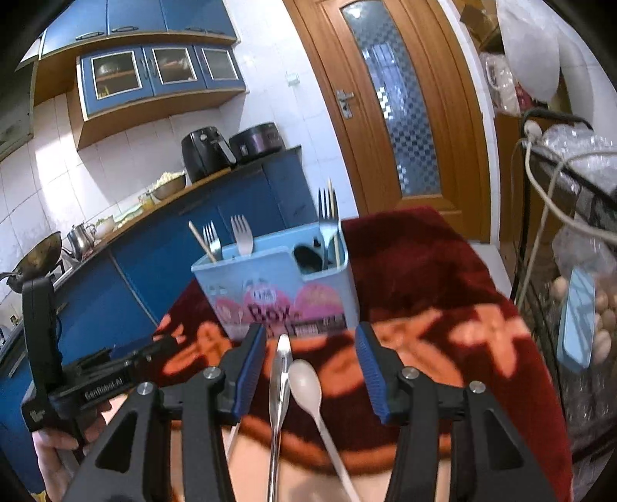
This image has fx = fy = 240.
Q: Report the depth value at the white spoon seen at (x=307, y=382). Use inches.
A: Around 8.0 in
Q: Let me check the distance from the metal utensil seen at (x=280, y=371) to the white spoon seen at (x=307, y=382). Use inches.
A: Around 1.4 in
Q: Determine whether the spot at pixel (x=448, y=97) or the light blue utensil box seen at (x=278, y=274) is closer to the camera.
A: The light blue utensil box seen at (x=278, y=274)
